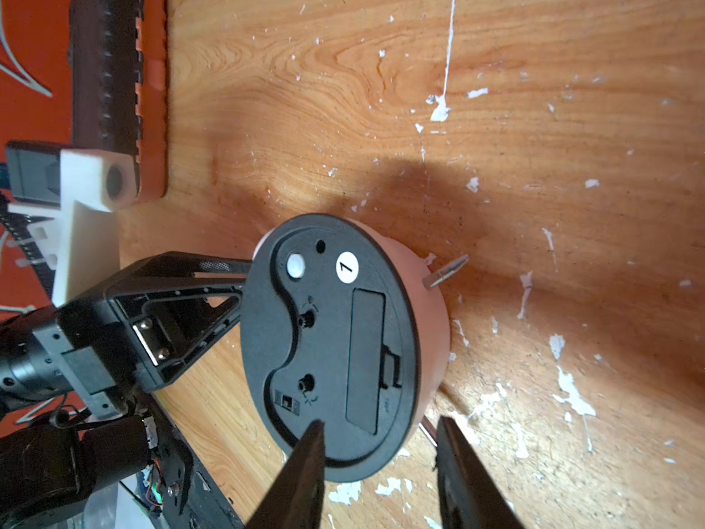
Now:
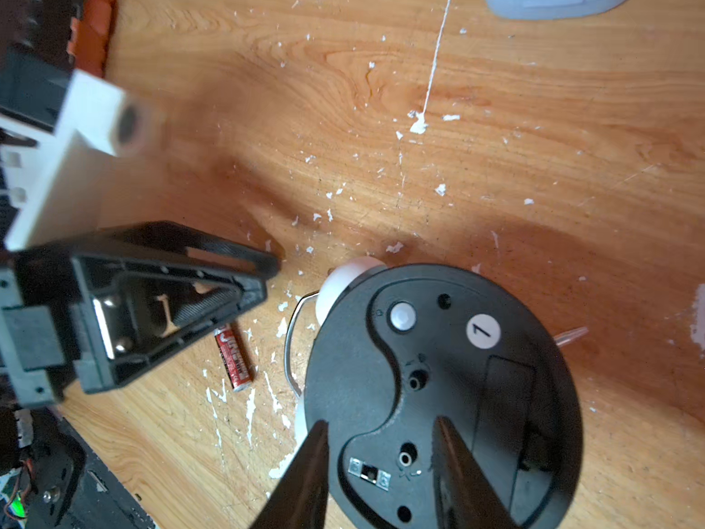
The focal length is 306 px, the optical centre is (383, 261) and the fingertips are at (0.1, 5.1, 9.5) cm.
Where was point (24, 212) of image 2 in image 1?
[58, 272]
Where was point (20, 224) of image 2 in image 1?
[58, 282]
